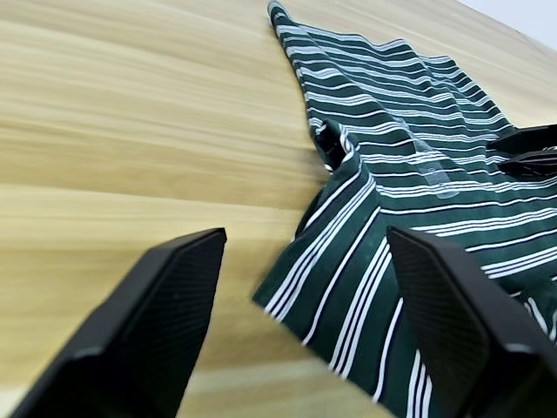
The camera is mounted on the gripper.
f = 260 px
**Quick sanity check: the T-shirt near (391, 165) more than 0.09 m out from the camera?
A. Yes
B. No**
A

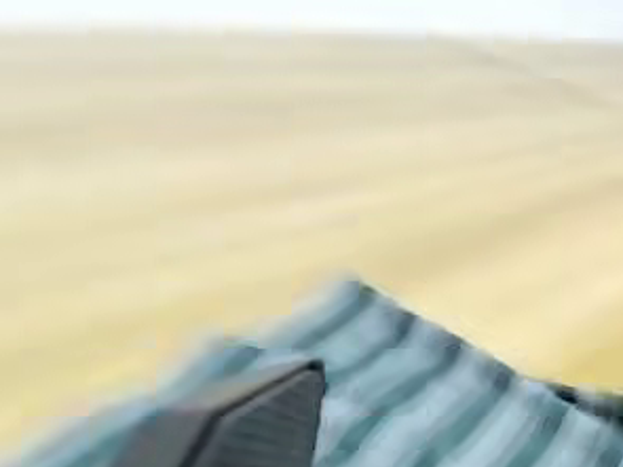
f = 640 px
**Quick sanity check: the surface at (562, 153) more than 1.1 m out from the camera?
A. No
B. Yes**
A

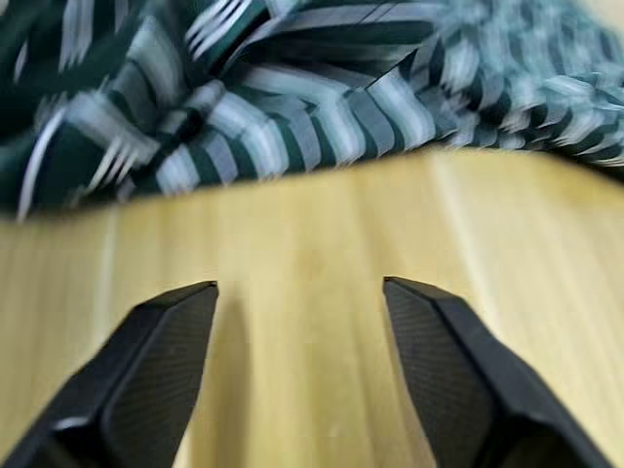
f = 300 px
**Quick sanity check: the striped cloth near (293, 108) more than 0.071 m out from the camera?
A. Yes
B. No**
A

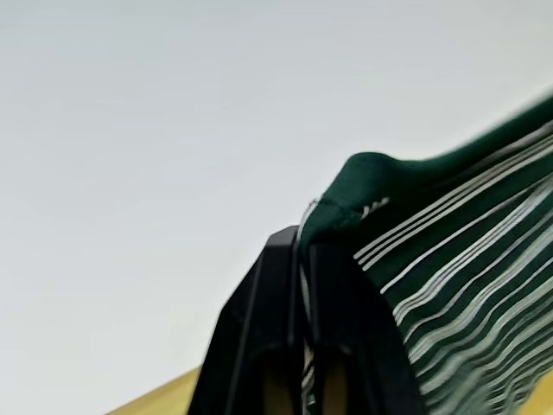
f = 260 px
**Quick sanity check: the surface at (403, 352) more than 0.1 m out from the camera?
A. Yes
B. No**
B

